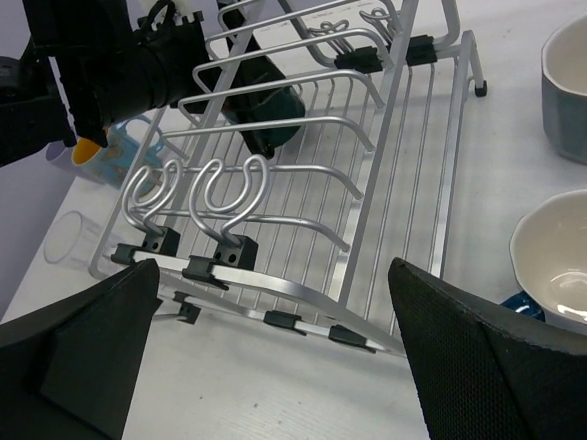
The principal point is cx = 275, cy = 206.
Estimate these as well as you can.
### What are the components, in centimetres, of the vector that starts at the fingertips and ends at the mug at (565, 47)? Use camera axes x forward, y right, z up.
(14.1, 21.8, 13.6)

